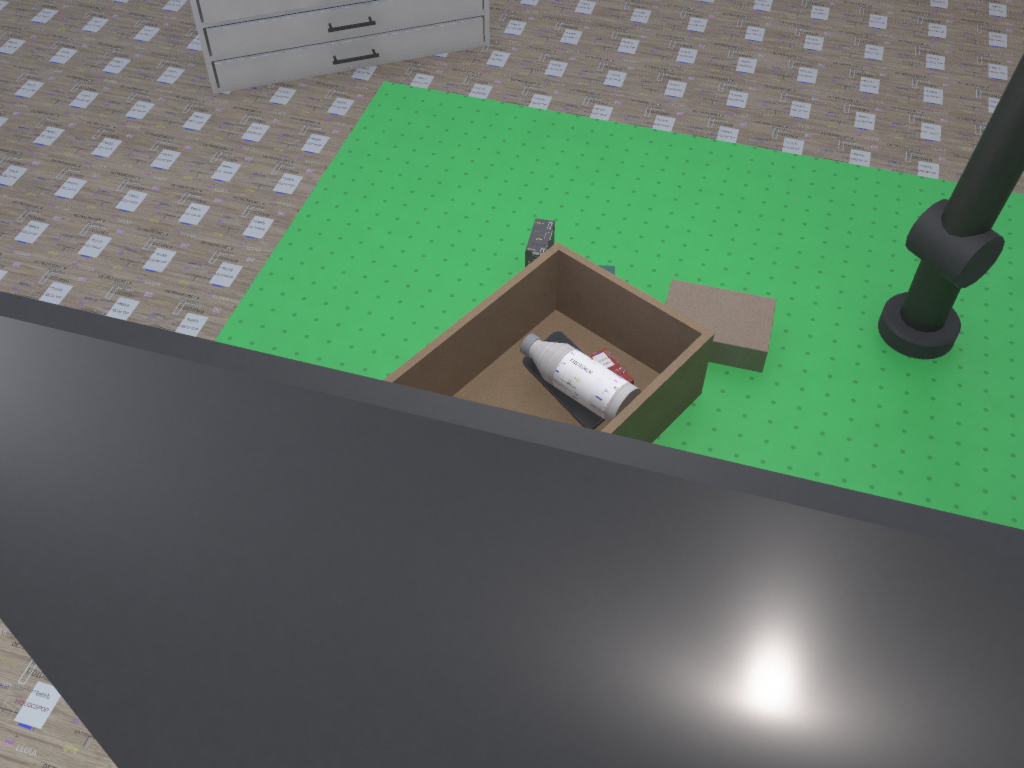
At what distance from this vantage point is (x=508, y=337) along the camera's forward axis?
57.07 inches

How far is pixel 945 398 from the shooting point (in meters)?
1.415

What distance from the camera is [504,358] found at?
57.37 inches

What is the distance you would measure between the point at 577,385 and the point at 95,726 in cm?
77.9

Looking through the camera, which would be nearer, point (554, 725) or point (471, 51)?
point (554, 725)

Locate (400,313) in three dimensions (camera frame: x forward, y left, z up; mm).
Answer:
(1517, 162, 102)

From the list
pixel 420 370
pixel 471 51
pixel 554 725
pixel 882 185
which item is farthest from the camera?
pixel 471 51

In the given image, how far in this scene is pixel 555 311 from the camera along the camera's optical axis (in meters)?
1.516

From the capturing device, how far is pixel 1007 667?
658mm

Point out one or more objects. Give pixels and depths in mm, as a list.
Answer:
- box (729, 321): 1447 mm

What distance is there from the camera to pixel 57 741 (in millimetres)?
1773

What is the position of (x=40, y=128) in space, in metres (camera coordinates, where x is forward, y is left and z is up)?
(2.880, 1.300, 0.705)

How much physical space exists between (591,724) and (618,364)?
23.73 inches

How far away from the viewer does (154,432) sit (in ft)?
2.461

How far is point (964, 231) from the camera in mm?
1313

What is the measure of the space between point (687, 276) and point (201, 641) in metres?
0.886

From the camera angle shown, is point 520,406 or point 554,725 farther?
point 520,406

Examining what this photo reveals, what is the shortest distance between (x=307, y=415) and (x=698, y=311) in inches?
34.85
